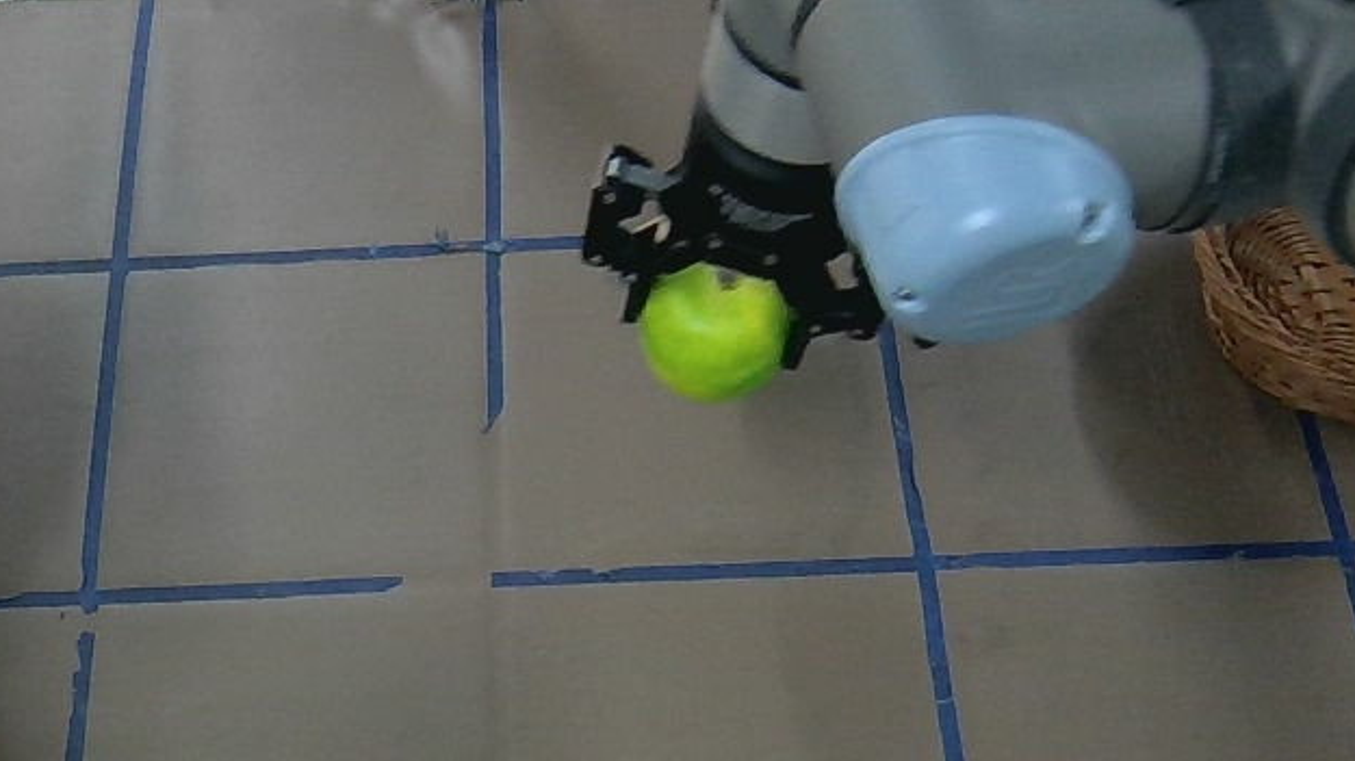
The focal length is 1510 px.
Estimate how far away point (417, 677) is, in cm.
86.3
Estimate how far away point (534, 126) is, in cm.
102.4
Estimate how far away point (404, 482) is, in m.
0.914
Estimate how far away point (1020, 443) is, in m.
0.903
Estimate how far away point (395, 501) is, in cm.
90.9
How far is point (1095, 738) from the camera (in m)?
0.828
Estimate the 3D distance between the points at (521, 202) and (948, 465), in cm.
32.3
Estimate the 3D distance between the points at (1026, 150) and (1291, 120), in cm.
8.5
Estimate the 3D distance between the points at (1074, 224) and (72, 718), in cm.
61.4
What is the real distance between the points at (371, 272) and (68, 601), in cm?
28.9
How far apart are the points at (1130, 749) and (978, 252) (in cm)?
48.3
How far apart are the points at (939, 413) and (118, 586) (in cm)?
50.3
